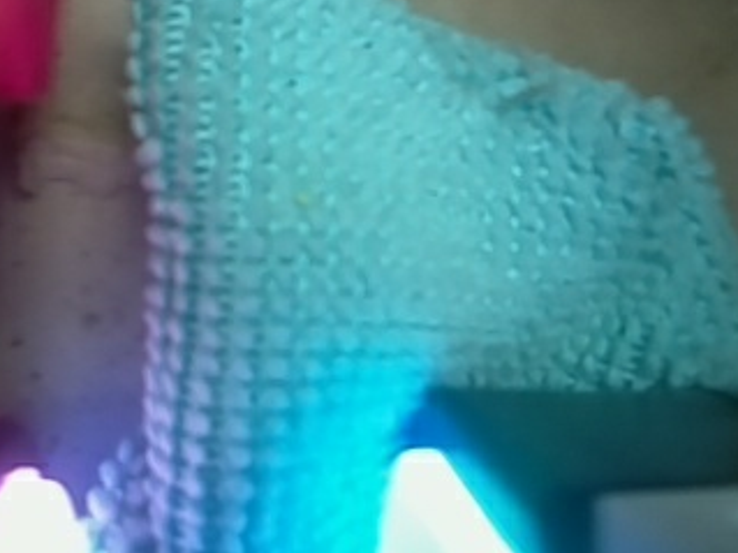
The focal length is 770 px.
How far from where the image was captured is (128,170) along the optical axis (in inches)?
2.65

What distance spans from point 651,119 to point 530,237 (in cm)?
2.0

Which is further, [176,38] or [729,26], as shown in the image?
[729,26]

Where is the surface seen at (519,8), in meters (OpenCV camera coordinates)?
(0.015, -0.026, 0.076)

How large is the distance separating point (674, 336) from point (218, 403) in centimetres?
4.5

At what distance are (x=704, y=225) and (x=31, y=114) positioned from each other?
6.7cm

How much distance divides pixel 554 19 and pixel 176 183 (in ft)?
0.135

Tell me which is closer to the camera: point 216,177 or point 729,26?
point 216,177

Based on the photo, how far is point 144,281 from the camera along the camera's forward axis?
0.068 metres

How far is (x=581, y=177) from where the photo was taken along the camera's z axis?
0.077 m

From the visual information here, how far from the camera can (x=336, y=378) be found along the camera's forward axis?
68 mm

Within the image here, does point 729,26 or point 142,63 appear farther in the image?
point 729,26

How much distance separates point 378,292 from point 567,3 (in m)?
0.036

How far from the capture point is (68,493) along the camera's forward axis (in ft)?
0.220

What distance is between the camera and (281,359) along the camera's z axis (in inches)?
2.63

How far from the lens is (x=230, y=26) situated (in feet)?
0.216

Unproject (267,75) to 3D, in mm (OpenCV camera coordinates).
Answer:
(-9, -18, 67)

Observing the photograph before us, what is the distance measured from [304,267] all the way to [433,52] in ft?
0.078

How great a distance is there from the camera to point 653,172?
81 mm

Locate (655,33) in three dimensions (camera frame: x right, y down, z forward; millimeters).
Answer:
(30, -25, 84)

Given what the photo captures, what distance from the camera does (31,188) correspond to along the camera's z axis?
0.063 meters
